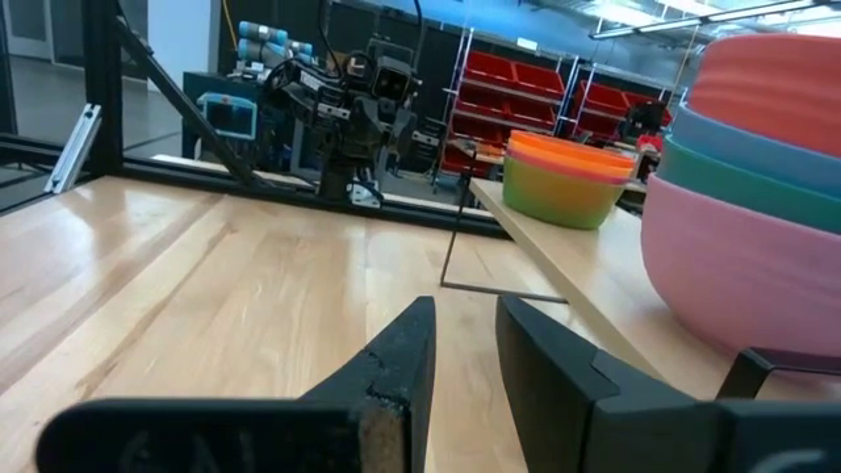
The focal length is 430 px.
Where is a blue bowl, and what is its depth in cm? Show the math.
Position in the image: (804, 168)
Edges: (753, 171), (764, 138)
Size in pixels = √((764 − 753)² + (171 − 138)²) = 35 px
Actual size ≈ 1.3 cm
Depth = focal length × actual size / size in pixels = 430 × 1.3 / 35 = 16.0 cm
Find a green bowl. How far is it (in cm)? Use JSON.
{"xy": [693, 171], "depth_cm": 18.8}
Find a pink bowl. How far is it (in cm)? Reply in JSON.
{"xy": [743, 267], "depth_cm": 17.7}
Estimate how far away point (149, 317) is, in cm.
37.0
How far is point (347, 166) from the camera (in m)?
0.725
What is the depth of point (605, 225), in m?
0.424
